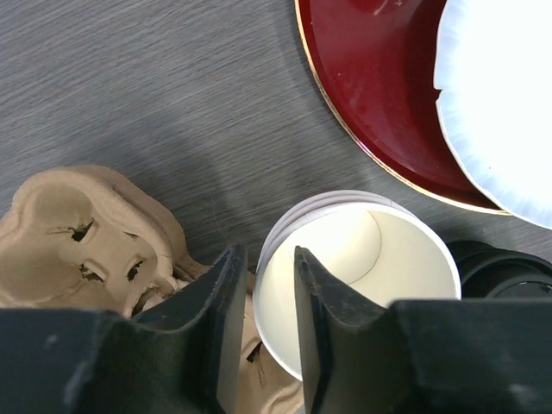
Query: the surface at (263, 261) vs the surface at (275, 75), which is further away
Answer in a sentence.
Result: In this photo, of the surface at (263, 261) and the surface at (275, 75), the more distant one is the surface at (275, 75).
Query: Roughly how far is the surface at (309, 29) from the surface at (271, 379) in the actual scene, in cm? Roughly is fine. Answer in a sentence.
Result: The 3D distance between the surface at (309, 29) and the surface at (271, 379) comes to 23 centimeters.
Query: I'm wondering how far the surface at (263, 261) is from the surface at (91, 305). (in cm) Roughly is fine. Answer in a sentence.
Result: The surface at (263, 261) lies at a distance from the surface at (91, 305) of about 15 centimeters.
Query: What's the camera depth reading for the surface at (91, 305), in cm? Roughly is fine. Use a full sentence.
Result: The distance from the camera to the surface at (91, 305) comes out to 23 centimeters.
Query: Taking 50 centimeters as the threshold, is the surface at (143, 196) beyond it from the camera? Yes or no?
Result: no
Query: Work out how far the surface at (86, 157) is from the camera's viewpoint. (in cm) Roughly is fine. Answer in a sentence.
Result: The z-distance from the camera to the surface at (86, 157) is 26 centimeters.
